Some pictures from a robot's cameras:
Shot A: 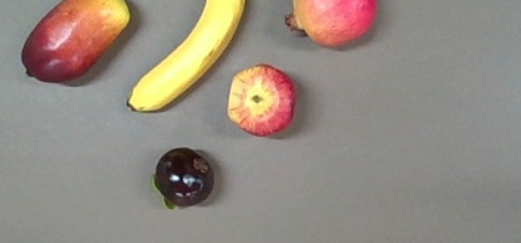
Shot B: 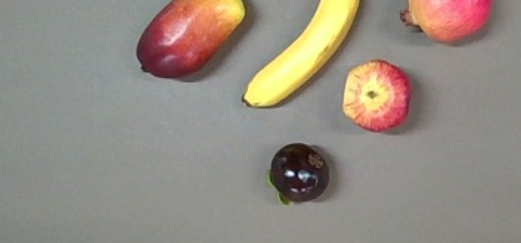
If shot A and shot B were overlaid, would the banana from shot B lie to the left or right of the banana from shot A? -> Right
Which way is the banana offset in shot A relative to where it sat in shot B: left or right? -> Left
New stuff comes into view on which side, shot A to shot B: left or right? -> Left
